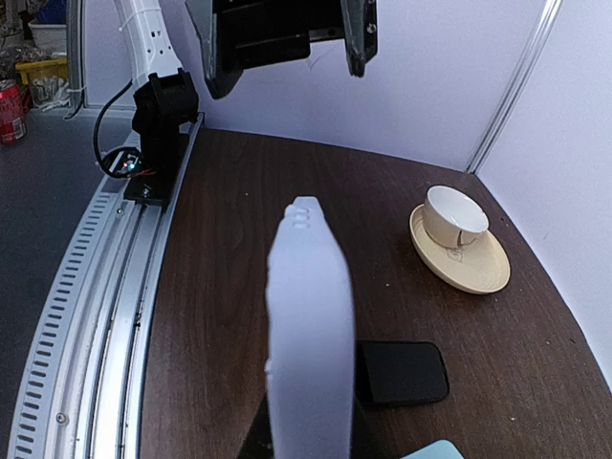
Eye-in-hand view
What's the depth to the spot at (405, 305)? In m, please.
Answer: 0.403 meters or so.
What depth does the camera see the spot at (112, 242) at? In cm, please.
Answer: The camera is 35.0 centimeters from the spot at (112, 242).
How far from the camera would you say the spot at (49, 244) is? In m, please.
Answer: Its depth is about 0.314 meters.
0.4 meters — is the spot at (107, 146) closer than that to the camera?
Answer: No
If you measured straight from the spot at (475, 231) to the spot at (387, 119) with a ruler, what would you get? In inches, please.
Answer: Around 14.9 inches, point to point.
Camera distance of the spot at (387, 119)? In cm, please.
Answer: 71.7 centimeters.
